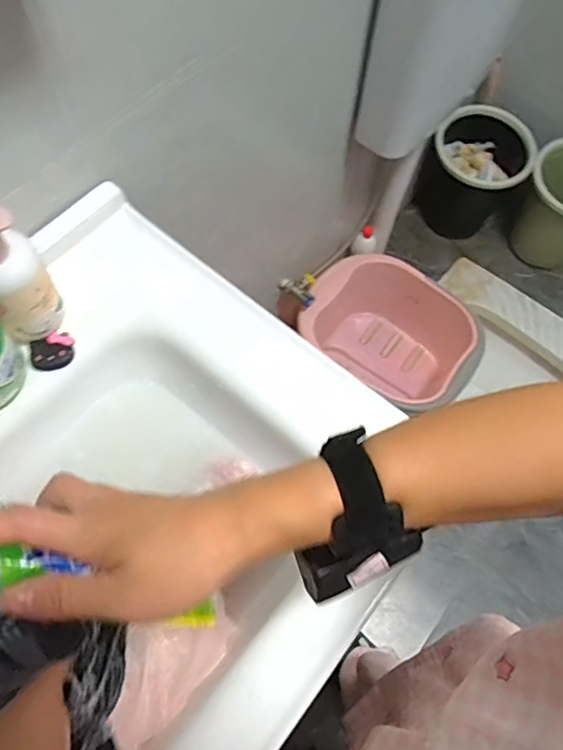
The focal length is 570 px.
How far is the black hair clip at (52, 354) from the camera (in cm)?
54.7
